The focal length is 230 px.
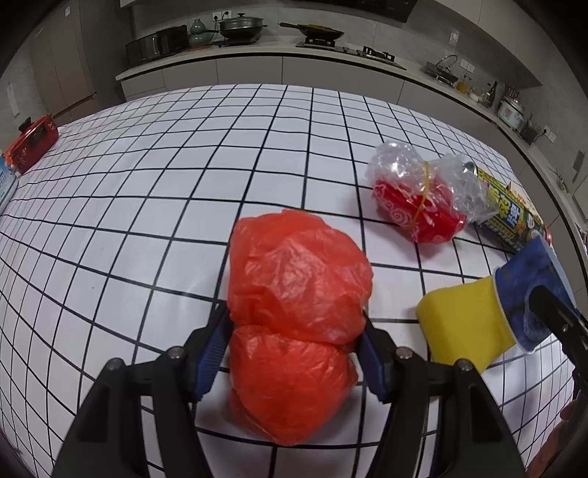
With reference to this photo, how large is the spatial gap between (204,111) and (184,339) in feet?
0.959

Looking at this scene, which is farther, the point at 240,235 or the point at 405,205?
the point at 405,205

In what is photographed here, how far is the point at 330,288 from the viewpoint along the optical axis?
0.270ft

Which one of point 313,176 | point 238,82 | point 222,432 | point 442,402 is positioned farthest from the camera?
point 238,82

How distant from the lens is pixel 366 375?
8.2 cm

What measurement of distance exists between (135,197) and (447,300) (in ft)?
0.831

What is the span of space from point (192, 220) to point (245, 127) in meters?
0.141

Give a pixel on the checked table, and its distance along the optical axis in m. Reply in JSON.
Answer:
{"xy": [184, 166], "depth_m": 0.189}

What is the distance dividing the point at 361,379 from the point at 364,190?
0.482 ft

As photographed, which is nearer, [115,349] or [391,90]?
[115,349]

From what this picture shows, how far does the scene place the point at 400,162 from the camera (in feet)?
0.440

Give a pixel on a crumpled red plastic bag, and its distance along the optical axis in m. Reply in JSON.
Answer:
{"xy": [294, 294], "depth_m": 0.080}

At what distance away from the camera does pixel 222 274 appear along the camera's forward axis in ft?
0.440

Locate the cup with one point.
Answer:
(478, 324)

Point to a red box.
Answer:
[33, 142]

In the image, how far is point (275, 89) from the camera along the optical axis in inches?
12.10

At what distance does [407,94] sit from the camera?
3.419ft

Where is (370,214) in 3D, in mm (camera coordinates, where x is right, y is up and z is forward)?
(66, 28, 166)

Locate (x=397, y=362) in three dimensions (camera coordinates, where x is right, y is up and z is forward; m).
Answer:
(0.042, -0.043, 0.070)

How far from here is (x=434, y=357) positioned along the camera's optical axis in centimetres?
10.3

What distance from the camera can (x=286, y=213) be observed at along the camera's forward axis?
100 millimetres
